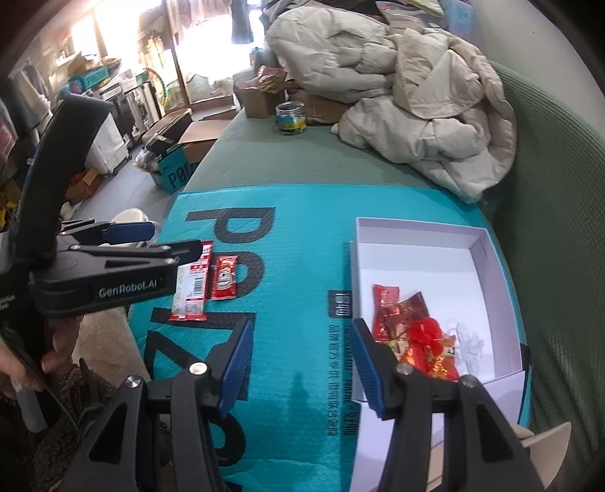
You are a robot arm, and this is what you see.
### What distance is the point at (x=271, y=142) from the camera at? [centimeters] Roughly is fine. Digits only.
54

### i need the depth for the point at (x=170, y=157)
[centimeters] Roughly is fine. Digits only.
96

### What distance separates the point at (x=302, y=394) from the camera? [centimeters] Roughly is fine. Digits only.
23

### what is distance of the point at (x=120, y=354) to the camera
[centimeters] Roughly is fine. Digits only.
22

### Camera-wise, the point at (x=163, y=120) or the point at (x=161, y=396), which is closer?
point at (x=161, y=396)

